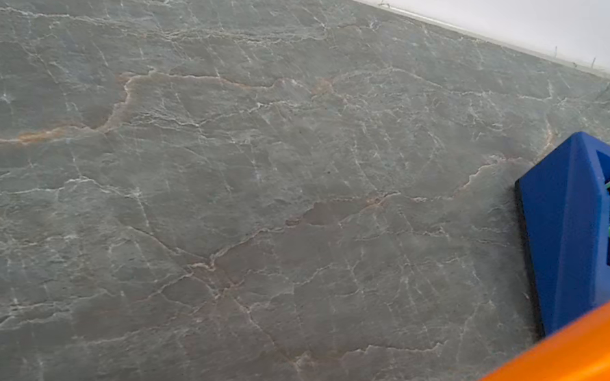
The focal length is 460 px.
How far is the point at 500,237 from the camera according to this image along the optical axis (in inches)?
13.81

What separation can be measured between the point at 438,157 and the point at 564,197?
0.096 metres

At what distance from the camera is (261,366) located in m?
0.225

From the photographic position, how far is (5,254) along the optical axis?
0.212 meters

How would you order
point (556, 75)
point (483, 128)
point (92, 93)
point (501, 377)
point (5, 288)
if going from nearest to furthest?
point (501, 377)
point (5, 288)
point (92, 93)
point (483, 128)
point (556, 75)

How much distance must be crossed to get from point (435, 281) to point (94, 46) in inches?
9.94

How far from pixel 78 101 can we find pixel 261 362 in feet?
0.555

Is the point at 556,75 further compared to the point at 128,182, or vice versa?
the point at 556,75

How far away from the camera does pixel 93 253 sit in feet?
0.743

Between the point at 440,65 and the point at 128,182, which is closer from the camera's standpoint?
the point at 128,182

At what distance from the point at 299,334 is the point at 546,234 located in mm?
209

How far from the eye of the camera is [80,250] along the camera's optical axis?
225mm

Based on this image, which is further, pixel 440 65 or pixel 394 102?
pixel 440 65

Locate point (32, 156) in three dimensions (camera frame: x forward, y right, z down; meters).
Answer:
(0.244, -0.136, -0.014)

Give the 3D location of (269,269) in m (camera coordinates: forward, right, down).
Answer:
(0.259, -0.019, 0.043)

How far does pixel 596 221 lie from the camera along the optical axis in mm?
304

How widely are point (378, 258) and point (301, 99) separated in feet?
0.406

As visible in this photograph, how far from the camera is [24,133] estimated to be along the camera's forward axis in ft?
0.817

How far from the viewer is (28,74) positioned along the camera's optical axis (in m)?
0.271

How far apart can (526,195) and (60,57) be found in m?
0.340

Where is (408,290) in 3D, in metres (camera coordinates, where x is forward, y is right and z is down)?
(0.288, 0.067, 0.061)

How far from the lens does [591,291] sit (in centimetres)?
28.7

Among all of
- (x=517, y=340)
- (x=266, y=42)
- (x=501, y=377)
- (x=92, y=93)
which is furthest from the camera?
(x=266, y=42)
